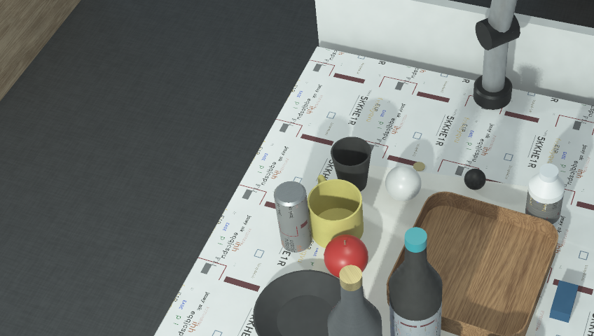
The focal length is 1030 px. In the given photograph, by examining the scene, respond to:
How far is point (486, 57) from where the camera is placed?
1861 mm

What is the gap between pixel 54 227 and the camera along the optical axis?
8.866 ft

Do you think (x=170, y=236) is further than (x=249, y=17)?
No

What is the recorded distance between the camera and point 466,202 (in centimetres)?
176.2

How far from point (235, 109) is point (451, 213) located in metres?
1.258

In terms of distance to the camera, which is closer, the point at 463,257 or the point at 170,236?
the point at 463,257

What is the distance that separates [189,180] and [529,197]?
126.0 cm

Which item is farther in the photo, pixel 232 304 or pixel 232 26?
pixel 232 26

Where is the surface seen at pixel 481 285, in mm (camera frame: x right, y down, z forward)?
(300, 191, 1678)

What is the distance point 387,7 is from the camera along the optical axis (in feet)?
6.504

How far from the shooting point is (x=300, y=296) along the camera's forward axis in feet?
5.551

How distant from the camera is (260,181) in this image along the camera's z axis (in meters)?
1.867

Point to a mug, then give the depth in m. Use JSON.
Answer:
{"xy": [335, 207], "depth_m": 1.805}

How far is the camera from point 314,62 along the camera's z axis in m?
2.058

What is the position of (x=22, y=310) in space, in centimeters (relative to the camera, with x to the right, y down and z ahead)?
(-67.5, 35.1, 253.9)

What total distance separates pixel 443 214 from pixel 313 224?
231 mm

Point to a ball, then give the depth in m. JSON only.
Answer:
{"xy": [403, 183], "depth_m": 1.763}

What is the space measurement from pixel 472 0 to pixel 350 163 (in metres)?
1.467

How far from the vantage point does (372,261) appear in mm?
1730
